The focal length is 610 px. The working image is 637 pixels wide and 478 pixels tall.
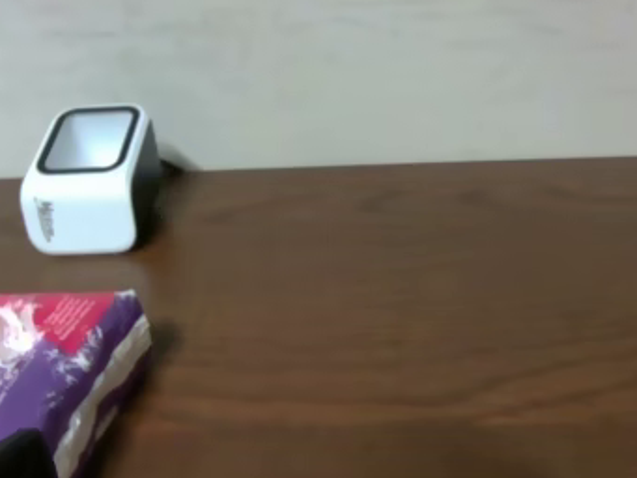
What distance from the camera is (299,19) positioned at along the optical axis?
1.719 feet

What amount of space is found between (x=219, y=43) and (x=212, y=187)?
12.8 cm

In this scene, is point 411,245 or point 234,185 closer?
point 411,245

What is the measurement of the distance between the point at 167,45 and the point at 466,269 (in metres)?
0.332

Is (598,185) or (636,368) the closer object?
(636,368)

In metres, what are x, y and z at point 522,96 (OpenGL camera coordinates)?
(0.181, 0.127, -0.533)

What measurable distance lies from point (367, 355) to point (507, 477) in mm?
106

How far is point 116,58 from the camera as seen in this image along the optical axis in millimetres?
558

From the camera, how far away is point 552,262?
408mm

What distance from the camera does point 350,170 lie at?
57.3cm

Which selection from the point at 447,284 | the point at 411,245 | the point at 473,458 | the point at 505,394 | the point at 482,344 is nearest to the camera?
the point at 473,458

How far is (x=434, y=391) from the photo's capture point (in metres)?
0.315

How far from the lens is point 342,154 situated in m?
0.579

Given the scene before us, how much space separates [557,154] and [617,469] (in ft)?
1.173

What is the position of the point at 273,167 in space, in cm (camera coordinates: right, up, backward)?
(-4.2, 6.9, -59.4)

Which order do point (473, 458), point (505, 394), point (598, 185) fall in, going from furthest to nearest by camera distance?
point (598, 185) > point (505, 394) > point (473, 458)

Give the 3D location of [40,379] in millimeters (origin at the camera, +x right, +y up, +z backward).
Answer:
(-124, -63, -274)

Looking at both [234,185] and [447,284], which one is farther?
[234,185]

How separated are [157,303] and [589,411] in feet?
0.899

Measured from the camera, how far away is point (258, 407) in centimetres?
31.8

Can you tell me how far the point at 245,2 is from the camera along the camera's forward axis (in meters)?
0.522

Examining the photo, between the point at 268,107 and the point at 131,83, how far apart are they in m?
0.127

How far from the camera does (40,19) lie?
54.7cm
